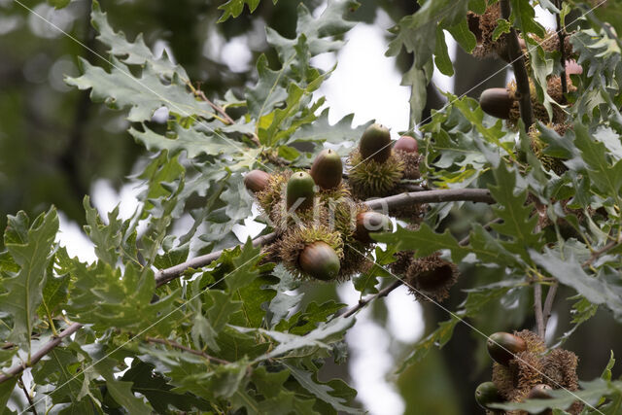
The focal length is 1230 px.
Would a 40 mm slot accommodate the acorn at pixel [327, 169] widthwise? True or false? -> true
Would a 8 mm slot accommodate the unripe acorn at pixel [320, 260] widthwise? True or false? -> false
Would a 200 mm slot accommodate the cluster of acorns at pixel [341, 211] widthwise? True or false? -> true
